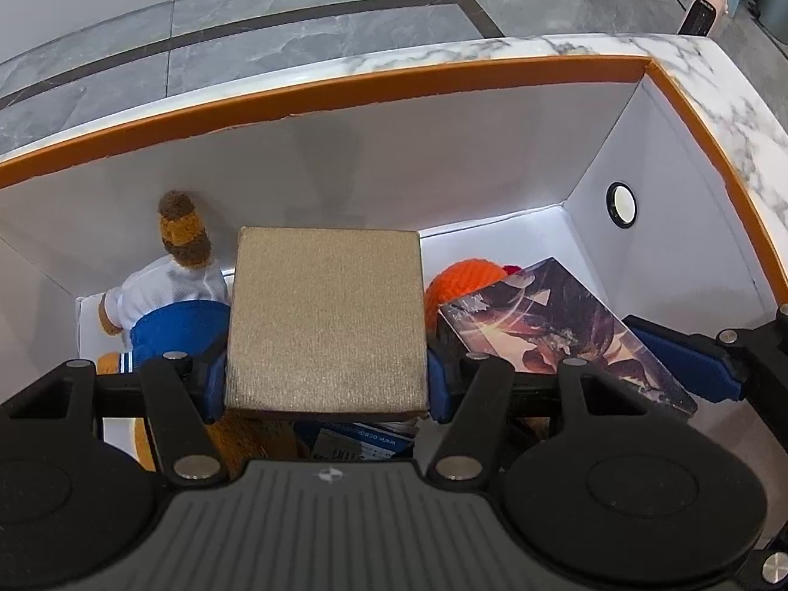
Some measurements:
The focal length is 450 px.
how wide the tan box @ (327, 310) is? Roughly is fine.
5 cm.
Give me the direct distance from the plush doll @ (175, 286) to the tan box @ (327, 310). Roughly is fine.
6 cm.
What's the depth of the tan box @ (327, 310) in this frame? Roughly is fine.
12 cm.
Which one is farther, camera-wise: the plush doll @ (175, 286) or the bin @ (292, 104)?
The plush doll.
